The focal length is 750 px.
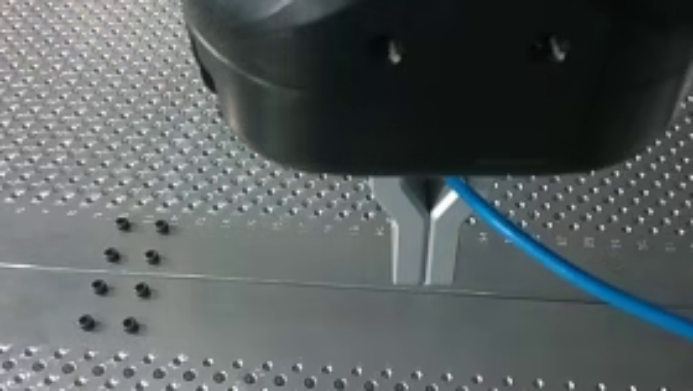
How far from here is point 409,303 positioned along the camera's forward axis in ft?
1.74

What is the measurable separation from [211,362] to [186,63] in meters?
0.33

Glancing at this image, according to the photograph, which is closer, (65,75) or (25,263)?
(25,263)

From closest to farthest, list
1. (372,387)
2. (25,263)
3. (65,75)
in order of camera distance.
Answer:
(372,387), (25,263), (65,75)

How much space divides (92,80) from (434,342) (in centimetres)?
40.6

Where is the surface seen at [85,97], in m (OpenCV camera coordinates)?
(-0.233, -0.087, 0.686)

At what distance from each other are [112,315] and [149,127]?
19.4 cm

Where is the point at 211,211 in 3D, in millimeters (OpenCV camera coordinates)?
(-106, 13, 592)

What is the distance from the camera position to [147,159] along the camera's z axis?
0.63 m

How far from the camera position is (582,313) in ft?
1.72

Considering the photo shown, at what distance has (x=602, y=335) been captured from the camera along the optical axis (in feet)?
1.68

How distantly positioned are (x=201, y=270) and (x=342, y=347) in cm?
12.3

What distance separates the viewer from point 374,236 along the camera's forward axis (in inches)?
22.59

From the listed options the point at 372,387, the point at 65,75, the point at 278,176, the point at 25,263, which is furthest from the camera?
the point at 65,75

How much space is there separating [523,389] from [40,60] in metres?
0.53

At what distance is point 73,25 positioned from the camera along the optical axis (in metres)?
0.76

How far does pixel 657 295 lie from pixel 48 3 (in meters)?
0.64

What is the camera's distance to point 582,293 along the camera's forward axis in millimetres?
536

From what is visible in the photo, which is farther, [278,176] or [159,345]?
[278,176]

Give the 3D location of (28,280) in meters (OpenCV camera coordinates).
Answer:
(-0.229, 0.062, 0.547)

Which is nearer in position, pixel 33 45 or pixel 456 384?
pixel 456 384

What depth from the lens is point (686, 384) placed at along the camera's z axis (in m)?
0.48

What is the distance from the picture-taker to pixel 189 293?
1.766ft
